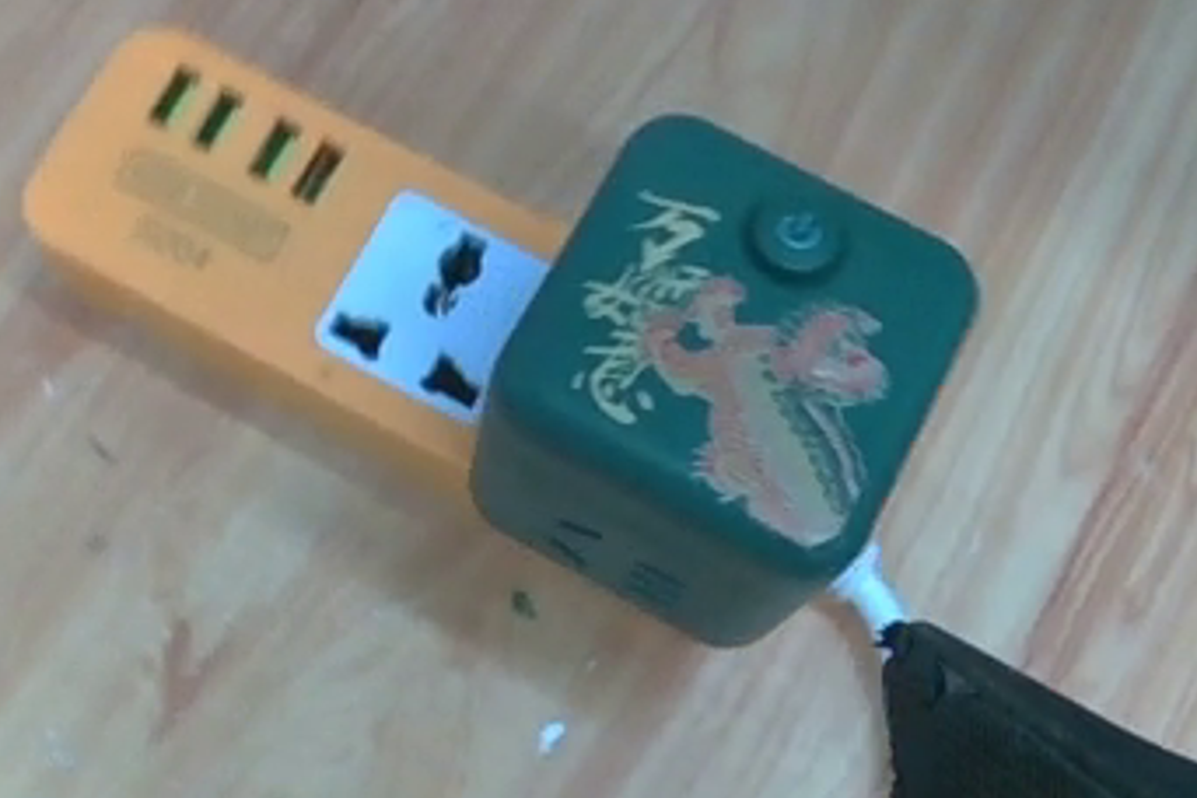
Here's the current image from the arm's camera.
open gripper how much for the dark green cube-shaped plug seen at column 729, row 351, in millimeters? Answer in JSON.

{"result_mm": 55}

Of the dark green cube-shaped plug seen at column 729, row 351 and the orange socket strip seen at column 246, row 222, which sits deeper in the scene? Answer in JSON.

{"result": "orange socket strip"}

